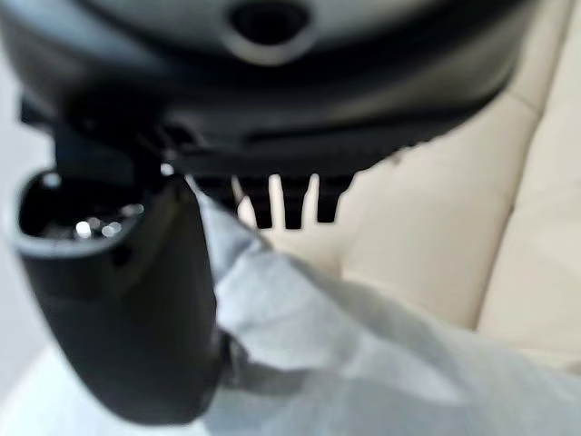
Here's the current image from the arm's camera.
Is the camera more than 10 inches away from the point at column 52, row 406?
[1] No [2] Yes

1

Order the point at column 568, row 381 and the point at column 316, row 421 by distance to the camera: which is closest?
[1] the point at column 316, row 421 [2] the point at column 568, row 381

1

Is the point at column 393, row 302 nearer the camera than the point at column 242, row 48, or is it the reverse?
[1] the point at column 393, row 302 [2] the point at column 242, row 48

2

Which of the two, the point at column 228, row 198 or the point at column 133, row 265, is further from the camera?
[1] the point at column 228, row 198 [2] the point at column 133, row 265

1

